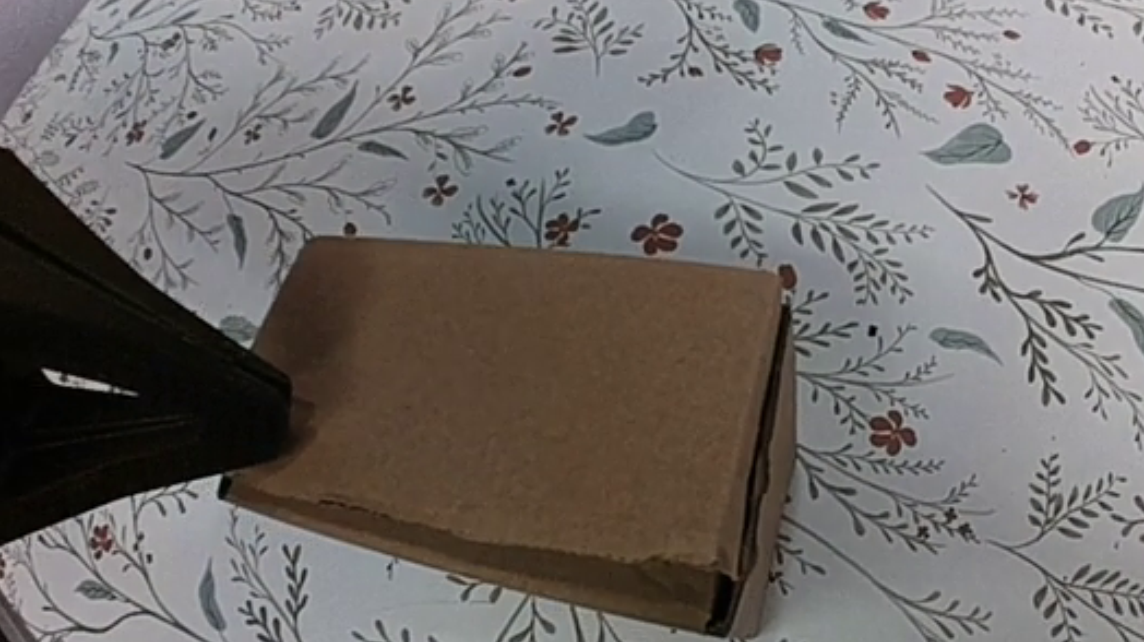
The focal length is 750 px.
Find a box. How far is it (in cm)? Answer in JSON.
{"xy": [553, 424], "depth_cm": 11.8}
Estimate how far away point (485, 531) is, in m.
0.112
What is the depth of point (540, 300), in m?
0.133
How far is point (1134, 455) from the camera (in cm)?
20.5
